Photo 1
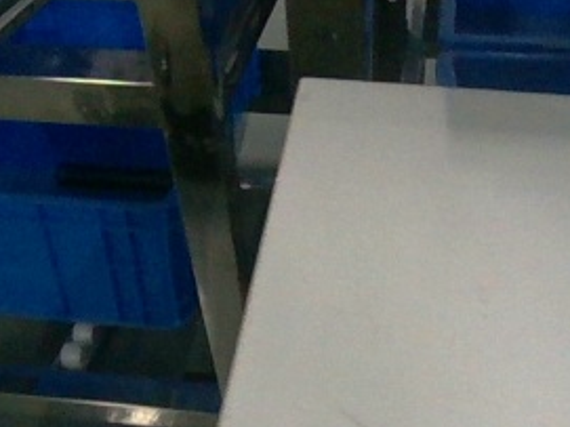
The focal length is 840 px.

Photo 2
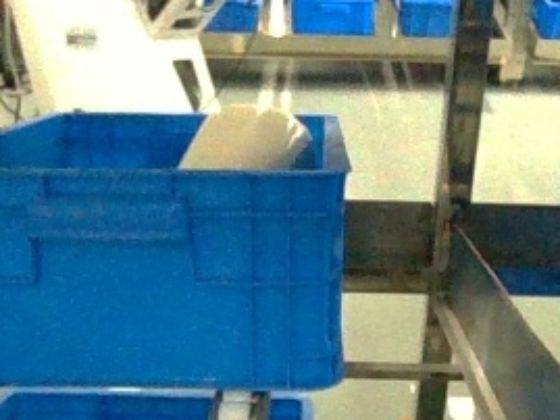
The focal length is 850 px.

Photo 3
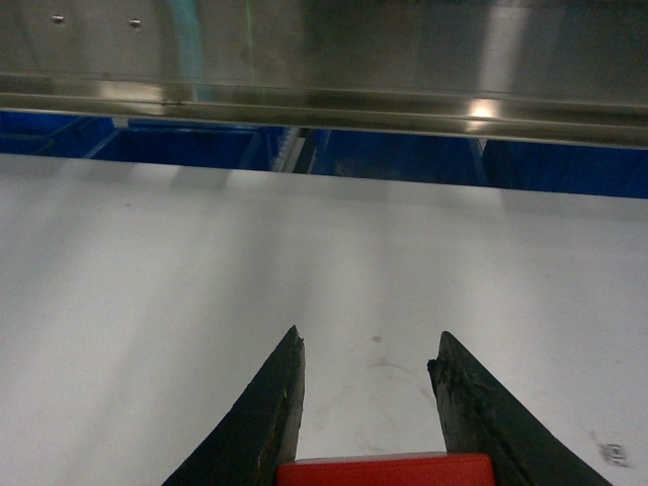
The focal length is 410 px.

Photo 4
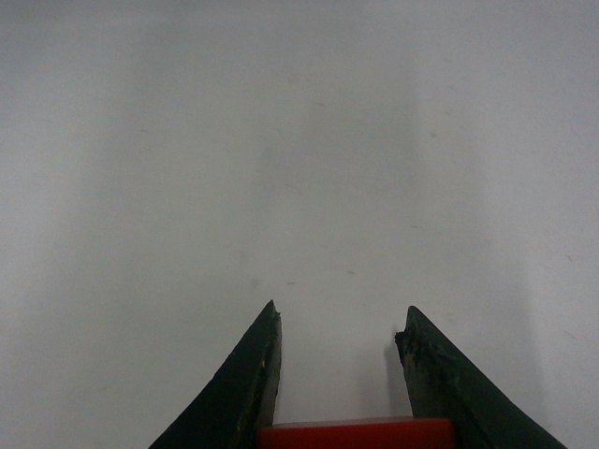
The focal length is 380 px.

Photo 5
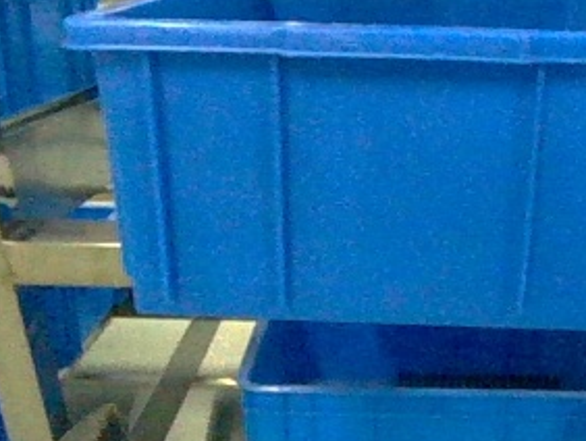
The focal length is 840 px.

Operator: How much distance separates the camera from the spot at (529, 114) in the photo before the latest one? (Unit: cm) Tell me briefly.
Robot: 14 cm or so.
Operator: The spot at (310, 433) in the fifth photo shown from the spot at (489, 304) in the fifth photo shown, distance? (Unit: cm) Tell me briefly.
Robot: I'd say 46 cm.
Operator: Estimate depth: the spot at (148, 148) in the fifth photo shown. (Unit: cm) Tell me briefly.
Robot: About 46 cm from the camera.
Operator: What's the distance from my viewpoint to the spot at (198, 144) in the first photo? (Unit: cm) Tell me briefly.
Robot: I'd say 60 cm.
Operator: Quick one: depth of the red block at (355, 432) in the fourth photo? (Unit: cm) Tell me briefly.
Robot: The depth is 7 cm.
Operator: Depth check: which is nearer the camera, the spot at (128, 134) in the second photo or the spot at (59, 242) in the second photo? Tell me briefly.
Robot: The closer one is the spot at (59, 242) in the second photo.
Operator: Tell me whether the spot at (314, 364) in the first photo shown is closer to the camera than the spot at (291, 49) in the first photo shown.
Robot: yep
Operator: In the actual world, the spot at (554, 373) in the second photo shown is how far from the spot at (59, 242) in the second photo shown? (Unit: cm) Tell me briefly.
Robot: It's about 35 cm.
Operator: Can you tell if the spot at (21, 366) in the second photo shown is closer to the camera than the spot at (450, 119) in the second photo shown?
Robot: yep
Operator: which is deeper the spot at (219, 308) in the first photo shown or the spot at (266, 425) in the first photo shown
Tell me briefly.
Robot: That's the spot at (219, 308) in the first photo shown.
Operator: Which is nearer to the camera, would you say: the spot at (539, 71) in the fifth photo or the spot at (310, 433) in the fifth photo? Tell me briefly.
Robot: That's the spot at (539, 71) in the fifth photo.
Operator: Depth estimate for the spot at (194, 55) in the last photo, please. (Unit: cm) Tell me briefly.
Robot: It's about 44 cm away.
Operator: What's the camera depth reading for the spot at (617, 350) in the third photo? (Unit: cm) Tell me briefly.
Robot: About 29 cm.
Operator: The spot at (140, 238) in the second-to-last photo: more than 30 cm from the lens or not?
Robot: nope
